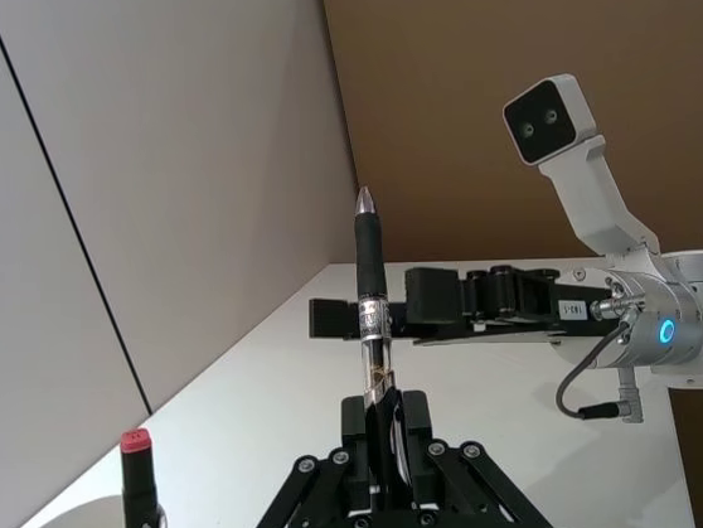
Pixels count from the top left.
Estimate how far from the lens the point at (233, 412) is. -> ~53.0 cm
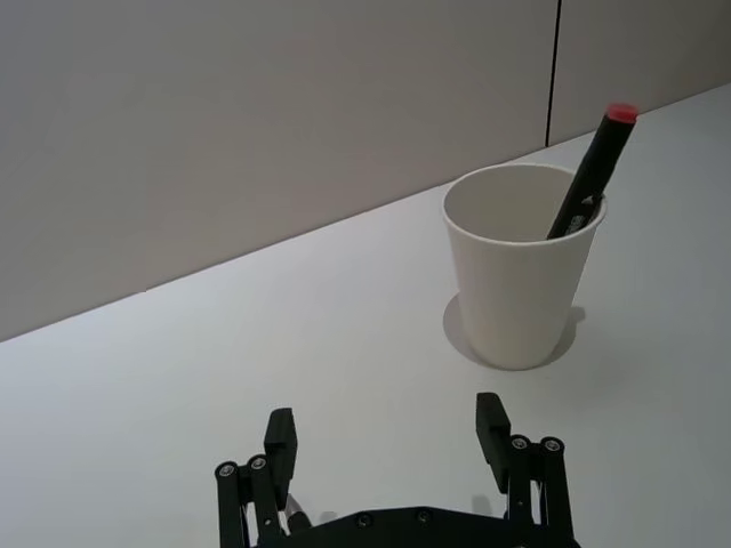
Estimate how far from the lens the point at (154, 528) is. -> ~25.1 cm
